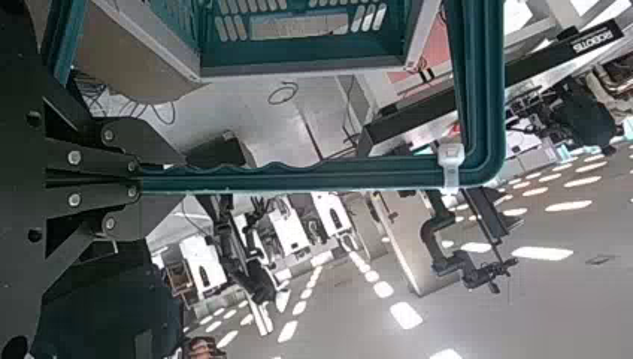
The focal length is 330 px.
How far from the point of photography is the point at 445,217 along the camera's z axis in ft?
5.612

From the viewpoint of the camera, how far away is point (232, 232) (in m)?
2.510

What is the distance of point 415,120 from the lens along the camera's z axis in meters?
1.409
